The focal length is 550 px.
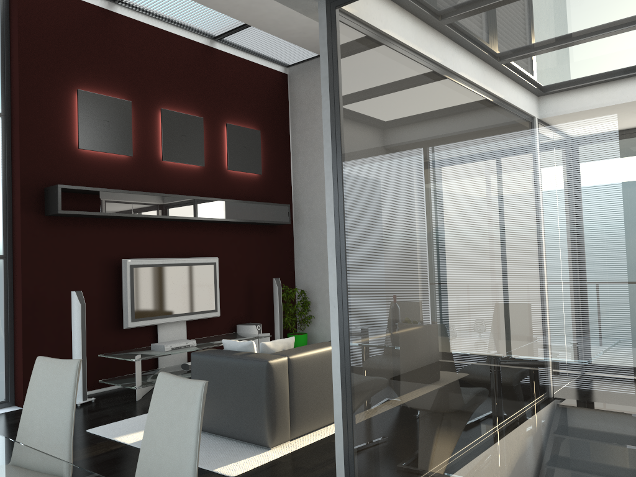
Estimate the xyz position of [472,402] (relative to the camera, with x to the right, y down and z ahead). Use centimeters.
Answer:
(64, 68, 229)

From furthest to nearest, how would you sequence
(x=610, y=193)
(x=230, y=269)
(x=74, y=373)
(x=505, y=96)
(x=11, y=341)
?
(x=230, y=269)
(x=11, y=341)
(x=74, y=373)
(x=505, y=96)
(x=610, y=193)

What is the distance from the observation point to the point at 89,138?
6279mm

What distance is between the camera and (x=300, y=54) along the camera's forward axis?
859 cm

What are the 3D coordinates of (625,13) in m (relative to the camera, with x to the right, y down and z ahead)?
(1.09, -0.79, 1.94)

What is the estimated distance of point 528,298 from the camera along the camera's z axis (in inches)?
84.6

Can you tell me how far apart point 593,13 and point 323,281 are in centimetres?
680

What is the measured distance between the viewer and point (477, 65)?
2.29 metres

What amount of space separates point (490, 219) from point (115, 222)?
17.4 ft

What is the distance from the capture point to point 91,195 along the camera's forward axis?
632 centimetres

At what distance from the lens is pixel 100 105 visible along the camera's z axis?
6.41m

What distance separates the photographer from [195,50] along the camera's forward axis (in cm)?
762

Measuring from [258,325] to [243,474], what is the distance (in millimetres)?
4167

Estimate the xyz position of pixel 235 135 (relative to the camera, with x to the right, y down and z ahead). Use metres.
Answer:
(-1.21, -1.50, 8.04)

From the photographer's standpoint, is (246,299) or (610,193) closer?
(610,193)

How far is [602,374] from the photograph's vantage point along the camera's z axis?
198 centimetres

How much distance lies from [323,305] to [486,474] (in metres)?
6.36

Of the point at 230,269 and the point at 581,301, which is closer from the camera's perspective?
the point at 581,301

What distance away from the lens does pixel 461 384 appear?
2.32 m

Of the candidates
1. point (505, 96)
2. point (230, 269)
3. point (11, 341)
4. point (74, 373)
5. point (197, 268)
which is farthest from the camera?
point (230, 269)

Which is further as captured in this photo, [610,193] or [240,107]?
[240,107]

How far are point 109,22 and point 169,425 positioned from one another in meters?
6.02

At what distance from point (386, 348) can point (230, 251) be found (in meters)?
5.59
